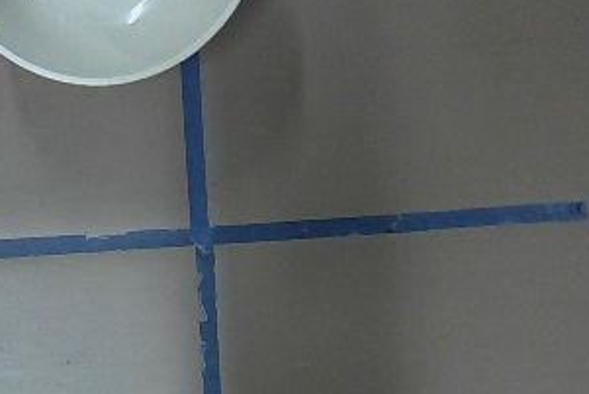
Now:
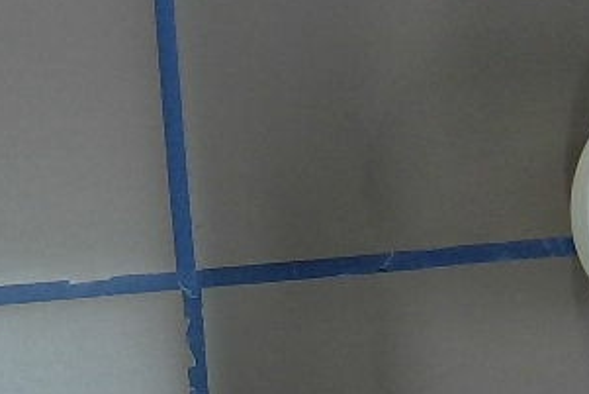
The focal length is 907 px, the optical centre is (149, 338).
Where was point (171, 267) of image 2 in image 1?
[185, 223]
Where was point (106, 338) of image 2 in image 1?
[121, 291]
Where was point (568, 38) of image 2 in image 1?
[576, 8]
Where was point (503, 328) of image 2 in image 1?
[505, 290]
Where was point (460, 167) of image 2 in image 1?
[468, 132]
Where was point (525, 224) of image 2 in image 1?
[529, 189]
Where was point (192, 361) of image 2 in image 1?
[204, 316]
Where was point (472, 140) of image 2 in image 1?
[480, 106]
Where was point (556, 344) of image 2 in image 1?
[556, 306]
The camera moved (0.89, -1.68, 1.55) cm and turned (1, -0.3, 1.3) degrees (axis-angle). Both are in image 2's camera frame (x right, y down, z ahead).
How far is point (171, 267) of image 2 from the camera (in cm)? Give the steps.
Match in image 1: (185, 223)
Lens distortion: small
Corrected for the turn = (185, 223) rotated by (-1, 0.3, -1.3) degrees = (187, 238)
Parallax in y = 238 − 267 = -29 px
Pixels from centre = 238 − 338 = -100 px
Depth = (focal length × move down − pixels from centre × move ahead) ÷ parallax = (907 × (-1.68) − (-100) × 1.55) ÷ (-29) = (-1523.76 − (-155)) ÷ (-29) = -1368.76 ÷ (-29) = 47.2 cm
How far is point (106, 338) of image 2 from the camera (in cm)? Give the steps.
Match in image 1: (121, 291)
Lens distortion: small
Corrected for the turn = (121, 291) rotated by (-1, 0.3, -1.3) degrees = (125, 307)
Parallax in y = 307 − 338 = -31 px
Pixels from centre = 307 − 338 = -31 px
Depth = (focal length × move down − pixels from centre × move ahead) ÷ parallax = (907 × (-1.68) − (-31) × 1.55) ÷ (-31) = (-1523.76 − (-48.05)) ÷ (-31) = -1475.71 ÷ (-31) = 47.6 cm
